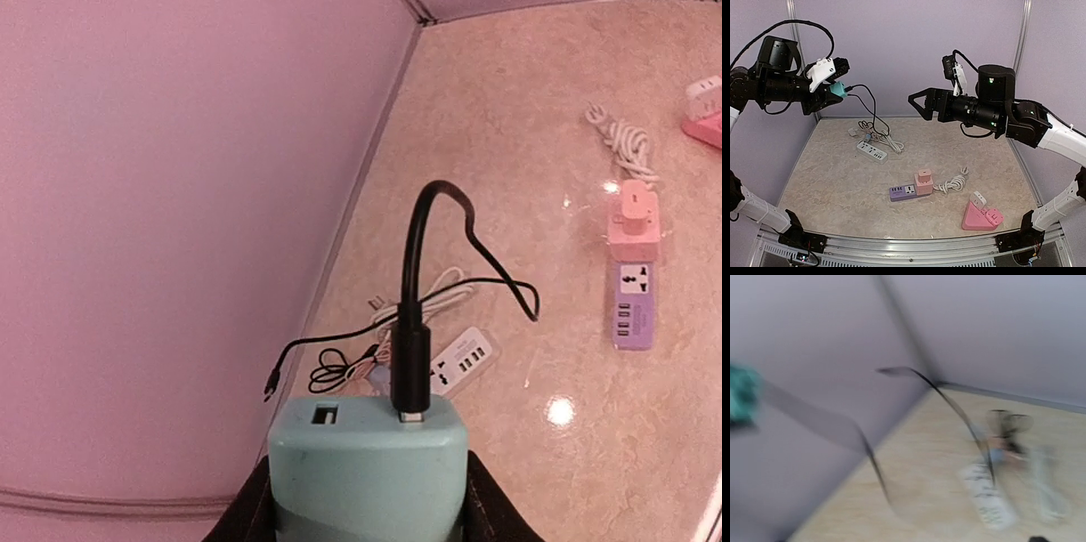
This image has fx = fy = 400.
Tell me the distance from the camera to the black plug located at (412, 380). 81 mm.
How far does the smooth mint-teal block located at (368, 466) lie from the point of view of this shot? 72 mm.
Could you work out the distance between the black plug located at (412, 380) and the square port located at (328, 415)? 20 mm.
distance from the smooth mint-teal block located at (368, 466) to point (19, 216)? 566 mm.
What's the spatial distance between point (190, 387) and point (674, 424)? 702 mm.
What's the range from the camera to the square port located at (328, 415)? 83 mm.
